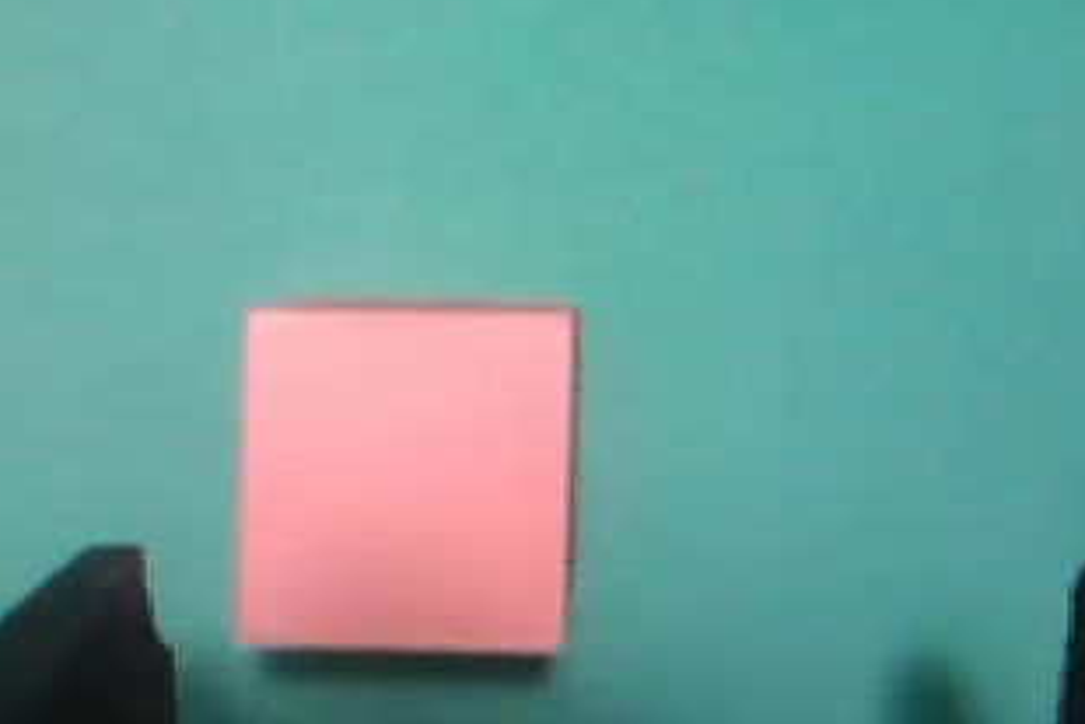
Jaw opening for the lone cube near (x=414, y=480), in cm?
3.0
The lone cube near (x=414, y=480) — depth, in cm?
15.8
